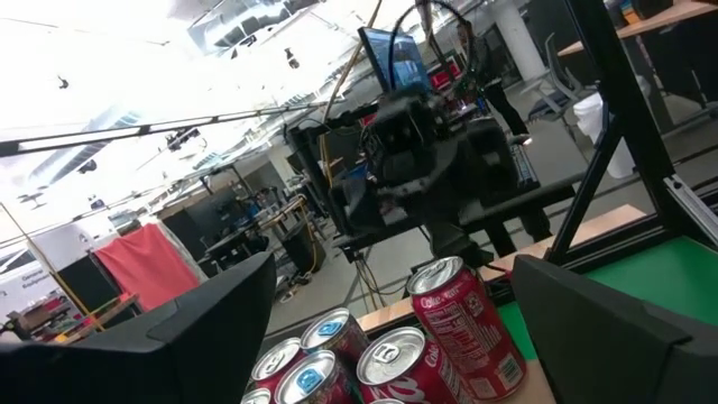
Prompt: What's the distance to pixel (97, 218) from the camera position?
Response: 466 cm

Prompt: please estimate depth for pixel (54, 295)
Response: 421 cm

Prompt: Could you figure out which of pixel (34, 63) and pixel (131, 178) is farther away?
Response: pixel (131, 178)

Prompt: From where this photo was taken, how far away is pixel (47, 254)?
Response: 426 cm

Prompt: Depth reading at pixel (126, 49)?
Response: 345 cm

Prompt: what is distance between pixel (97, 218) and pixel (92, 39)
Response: 240 cm

